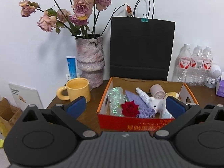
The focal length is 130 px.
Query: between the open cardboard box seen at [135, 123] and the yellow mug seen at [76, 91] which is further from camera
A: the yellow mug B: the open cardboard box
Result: A: the yellow mug
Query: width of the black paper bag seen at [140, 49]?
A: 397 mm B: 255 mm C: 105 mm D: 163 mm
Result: B: 255 mm
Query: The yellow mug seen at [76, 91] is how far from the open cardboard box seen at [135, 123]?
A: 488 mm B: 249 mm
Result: B: 249 mm
